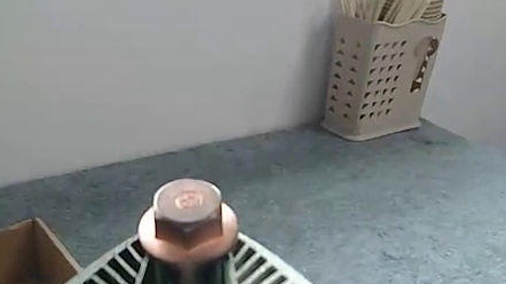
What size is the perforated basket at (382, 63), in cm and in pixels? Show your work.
Actual size ≈ 15.4 cm
Edges: (375, 137), (389, 24)
Apparent size = √((389 - 375)² + (137 - 24)²) = 114 px
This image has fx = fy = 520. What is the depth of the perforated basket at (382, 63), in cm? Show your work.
Depth = focal length × actual size / apparent size = 520 × 15.4 / 114 = 70.2 cm
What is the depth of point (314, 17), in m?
0.64
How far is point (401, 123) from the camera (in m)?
0.72
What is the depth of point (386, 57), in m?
0.64
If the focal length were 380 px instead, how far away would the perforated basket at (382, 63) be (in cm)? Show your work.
Depth = focal length × actual size / apparent size = 380 × 15.4 / 114 = 51.3 cm
